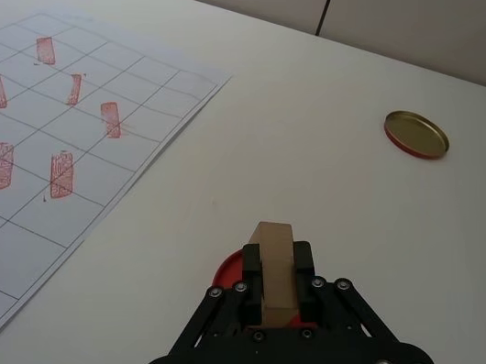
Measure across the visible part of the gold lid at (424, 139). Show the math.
Actual size ≈ 6.4 cm
Edge pixels: (386, 118), (446, 152)
Size in the image = √((446 - 386)² + (152 - 118)²) = 69 px
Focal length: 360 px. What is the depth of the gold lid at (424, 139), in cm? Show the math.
Depth = focal length × actual size / size in the image = 360 × 6.4 / 69 = 33.4 cm
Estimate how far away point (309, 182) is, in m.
0.277
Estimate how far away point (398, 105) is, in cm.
38.6
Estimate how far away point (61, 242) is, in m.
0.200
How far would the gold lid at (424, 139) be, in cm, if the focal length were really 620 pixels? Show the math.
Depth = focal length × actual size / size in the image = 620 × 6.4 / 69 = 57.5 cm
